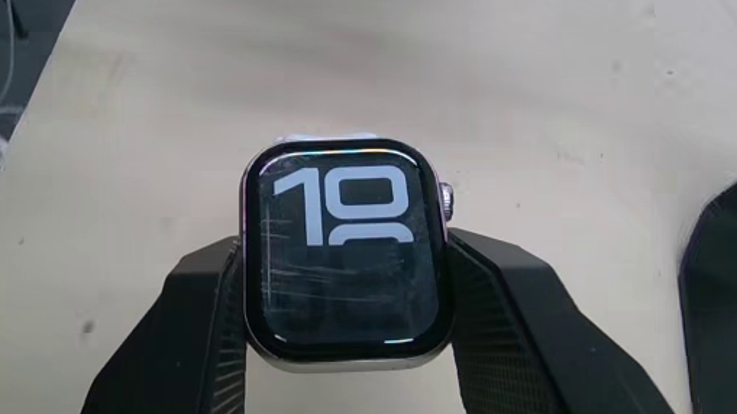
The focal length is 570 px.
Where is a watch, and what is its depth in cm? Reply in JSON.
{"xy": [346, 284], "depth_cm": 9.1}
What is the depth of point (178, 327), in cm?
7.0
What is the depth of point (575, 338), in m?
0.065
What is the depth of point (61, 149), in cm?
19.7
